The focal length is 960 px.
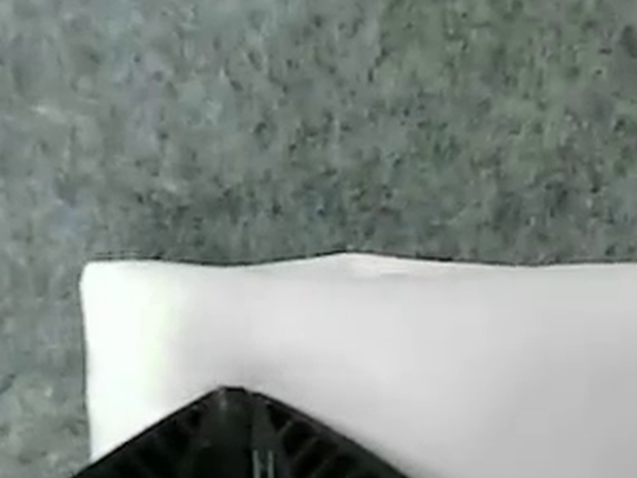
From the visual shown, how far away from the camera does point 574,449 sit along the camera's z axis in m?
0.138

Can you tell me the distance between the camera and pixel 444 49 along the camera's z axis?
0.443 feet

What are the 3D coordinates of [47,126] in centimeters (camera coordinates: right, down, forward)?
(-3.6, -1.5, 12.8)

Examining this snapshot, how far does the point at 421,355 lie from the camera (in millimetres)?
133

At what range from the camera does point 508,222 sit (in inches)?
5.48

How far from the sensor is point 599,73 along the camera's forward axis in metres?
0.139

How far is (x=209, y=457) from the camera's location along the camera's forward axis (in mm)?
116

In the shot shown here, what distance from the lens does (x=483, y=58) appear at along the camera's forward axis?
136 mm

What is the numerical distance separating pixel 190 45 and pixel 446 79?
0.036m

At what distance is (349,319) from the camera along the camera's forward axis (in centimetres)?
13.1

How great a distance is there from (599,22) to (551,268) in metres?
0.035

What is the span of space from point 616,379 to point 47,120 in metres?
0.087

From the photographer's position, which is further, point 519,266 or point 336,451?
point 519,266

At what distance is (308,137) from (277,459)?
0.045 m

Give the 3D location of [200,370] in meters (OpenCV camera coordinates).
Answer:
(-0.016, 0.018, 0.129)

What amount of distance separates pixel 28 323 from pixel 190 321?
23mm

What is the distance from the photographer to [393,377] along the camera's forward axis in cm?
13.2

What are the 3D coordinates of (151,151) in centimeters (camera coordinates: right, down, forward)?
(-2.3, -1.2, 13.1)
